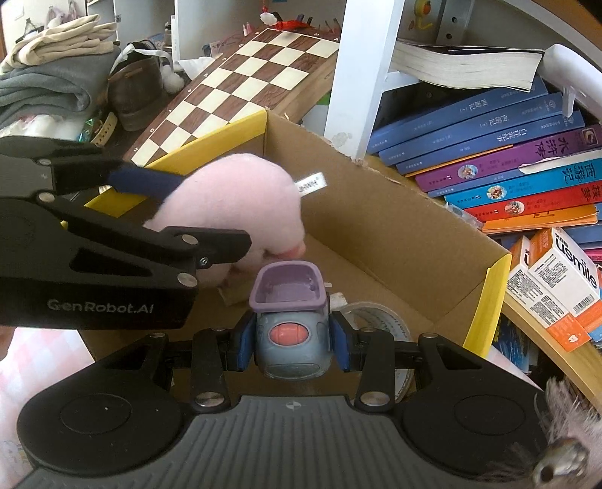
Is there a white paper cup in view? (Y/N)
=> N
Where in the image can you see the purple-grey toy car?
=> (290, 335)
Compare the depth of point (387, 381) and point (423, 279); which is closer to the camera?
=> I'd say point (387, 381).
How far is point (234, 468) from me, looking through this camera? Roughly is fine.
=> Its depth is about 4 cm.
